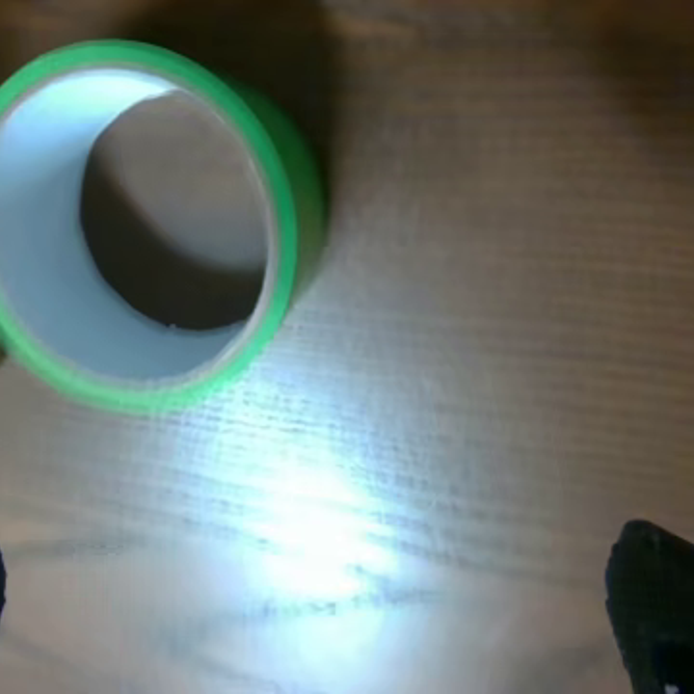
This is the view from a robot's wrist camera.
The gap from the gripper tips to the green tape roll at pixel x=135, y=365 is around 0.10 meters.
